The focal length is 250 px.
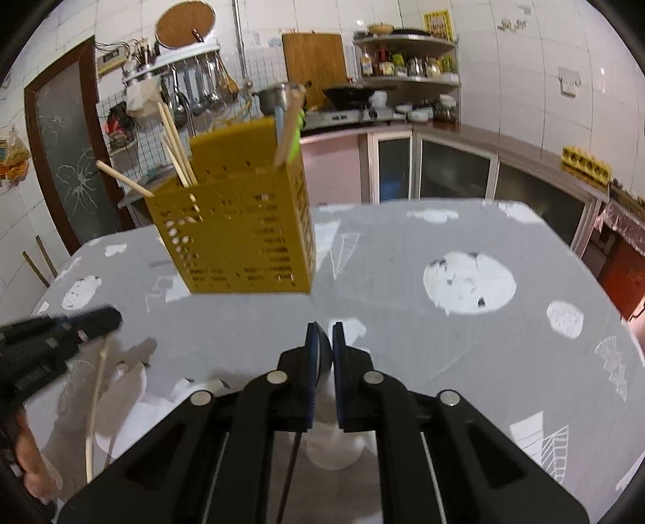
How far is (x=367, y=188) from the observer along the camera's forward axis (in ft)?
4.389

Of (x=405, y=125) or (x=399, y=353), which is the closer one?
(x=399, y=353)

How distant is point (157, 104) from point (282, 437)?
1528 millimetres

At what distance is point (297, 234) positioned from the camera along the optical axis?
214 millimetres

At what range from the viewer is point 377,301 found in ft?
0.752

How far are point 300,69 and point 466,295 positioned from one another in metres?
1.669

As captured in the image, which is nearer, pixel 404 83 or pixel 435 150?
pixel 435 150

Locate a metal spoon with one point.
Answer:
(323, 363)

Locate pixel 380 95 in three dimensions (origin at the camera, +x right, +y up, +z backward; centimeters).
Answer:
(38.3, 113.4, -135.2)

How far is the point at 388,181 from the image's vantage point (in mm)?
1351

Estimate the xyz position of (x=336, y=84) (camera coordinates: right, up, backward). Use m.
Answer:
(0.089, 1.249, -1.388)

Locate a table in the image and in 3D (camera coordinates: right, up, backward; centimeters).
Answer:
(403, 282), at (8.2, -1.8, -24.4)

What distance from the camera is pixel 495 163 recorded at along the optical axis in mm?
852

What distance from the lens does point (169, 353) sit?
0.656 feet

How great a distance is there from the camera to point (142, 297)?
267 mm

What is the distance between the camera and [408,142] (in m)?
1.252

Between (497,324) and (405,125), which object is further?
(405,125)

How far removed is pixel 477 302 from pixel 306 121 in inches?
43.29

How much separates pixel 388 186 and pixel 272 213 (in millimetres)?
1320
